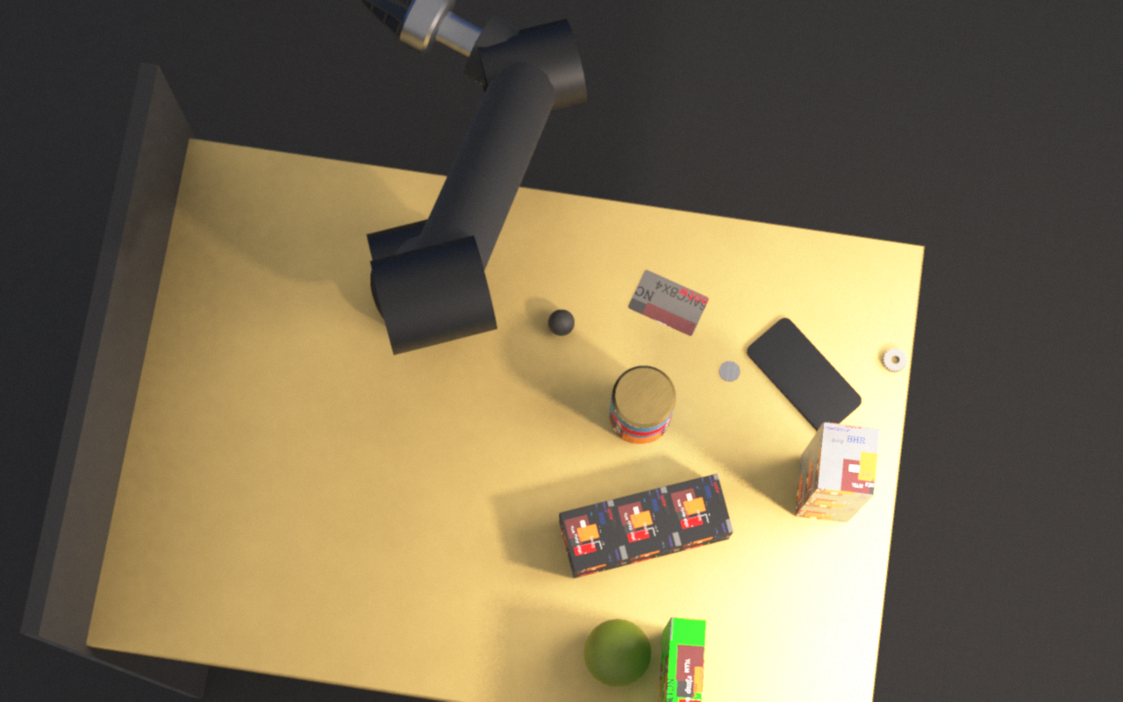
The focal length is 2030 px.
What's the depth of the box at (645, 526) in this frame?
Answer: 7.7 ft
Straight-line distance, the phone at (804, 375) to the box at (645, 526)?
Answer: 0.9 ft
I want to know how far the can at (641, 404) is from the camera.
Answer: 7.6 ft
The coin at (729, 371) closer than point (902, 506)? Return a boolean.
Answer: True
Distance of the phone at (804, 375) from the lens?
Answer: 8.0 ft
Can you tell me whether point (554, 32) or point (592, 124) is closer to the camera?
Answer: Point (554, 32)
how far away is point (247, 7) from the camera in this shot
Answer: 11.3 ft
